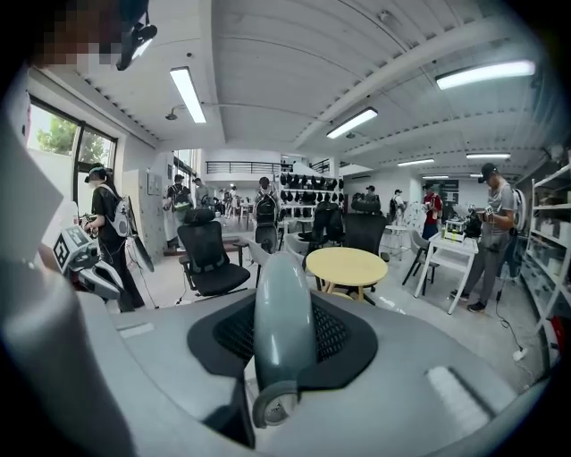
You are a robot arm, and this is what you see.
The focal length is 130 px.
Depth to the surface at x=205, y=137, please. No need to be exact. 2.7 m
Depth to the surface at x=392, y=131, please. No need to be exact. 2.2 m
Depth to the surface at x=223, y=114, please. No need to be exact. 1.9 m
Depth to the surface at x=161, y=219, please. No need to be exact. 2.4 m
